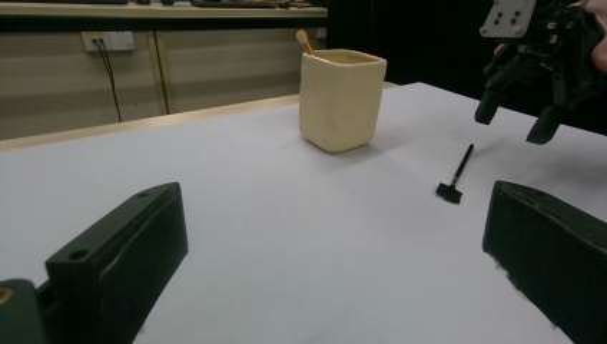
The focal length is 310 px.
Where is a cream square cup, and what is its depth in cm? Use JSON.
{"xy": [342, 73], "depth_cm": 33.4}
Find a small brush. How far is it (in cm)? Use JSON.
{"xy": [302, 36], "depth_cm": 36.4}
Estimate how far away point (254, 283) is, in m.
0.216
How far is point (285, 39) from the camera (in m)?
1.721
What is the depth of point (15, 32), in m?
0.797
